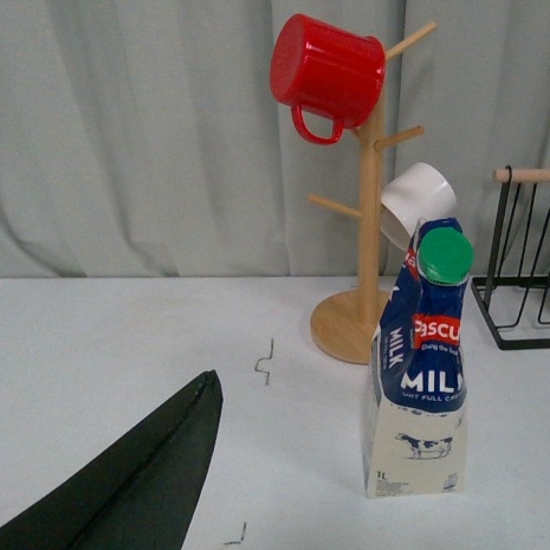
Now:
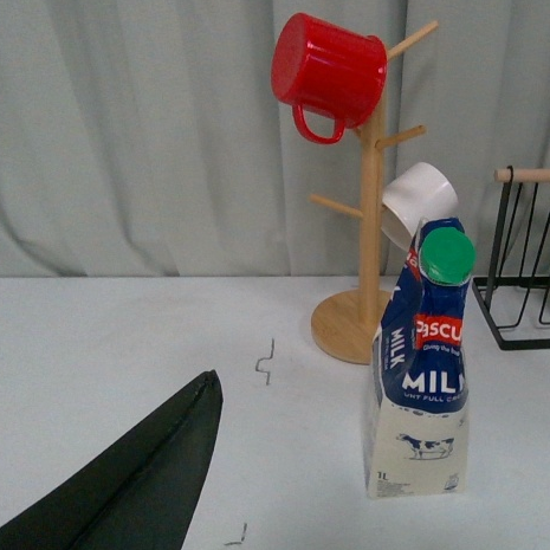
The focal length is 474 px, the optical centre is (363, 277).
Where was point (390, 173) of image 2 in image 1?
[389, 173]
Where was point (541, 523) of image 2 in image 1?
[539, 522]
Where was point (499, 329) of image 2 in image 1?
[498, 329]
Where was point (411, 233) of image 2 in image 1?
[409, 233]
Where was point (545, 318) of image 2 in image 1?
[544, 318]
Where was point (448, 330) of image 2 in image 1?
[446, 330]
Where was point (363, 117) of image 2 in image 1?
[362, 118]
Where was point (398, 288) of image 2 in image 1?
[396, 288]
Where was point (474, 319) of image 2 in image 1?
[473, 319]
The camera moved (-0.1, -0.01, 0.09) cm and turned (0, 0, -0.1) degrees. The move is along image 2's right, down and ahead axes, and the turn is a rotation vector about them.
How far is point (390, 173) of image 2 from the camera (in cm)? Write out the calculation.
Match in image 1: (389, 173)
Lens distortion: small
Corrected for the turn = (389, 173) rotated by (0, 0, 0.1) degrees = (389, 173)
Shift in x = 389 − 390 = -1 px, too small to triangulate
Depth ≈ 52.5 cm
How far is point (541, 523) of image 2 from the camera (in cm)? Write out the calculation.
Match in image 1: (539, 522)
Lens distortion: small
Corrected for the turn = (539, 522) rotated by (0, 0, 0.1) degrees = (539, 522)
Shift in x = 539 − 541 = -2 px, too small to triangulate
Depth ≈ 34.1 cm
